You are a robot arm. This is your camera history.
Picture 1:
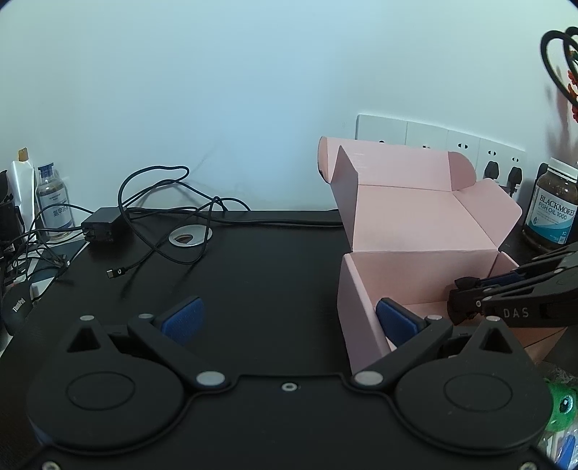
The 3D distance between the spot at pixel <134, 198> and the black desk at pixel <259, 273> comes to 30.2 cm.
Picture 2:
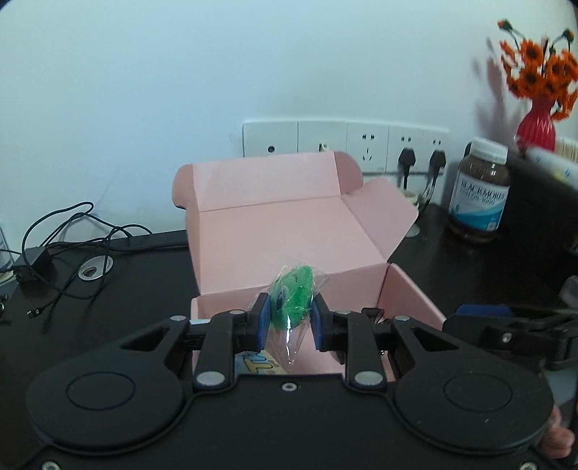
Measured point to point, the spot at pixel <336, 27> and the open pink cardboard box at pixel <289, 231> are 35.4 cm apart.
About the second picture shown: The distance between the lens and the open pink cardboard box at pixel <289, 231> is 26.2 cm.
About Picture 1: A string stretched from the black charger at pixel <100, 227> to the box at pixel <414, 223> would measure 38.1 cm.
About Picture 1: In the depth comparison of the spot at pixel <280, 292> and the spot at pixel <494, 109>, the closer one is the spot at pixel <280, 292>.
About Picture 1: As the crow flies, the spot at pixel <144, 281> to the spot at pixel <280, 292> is 14.4 cm.
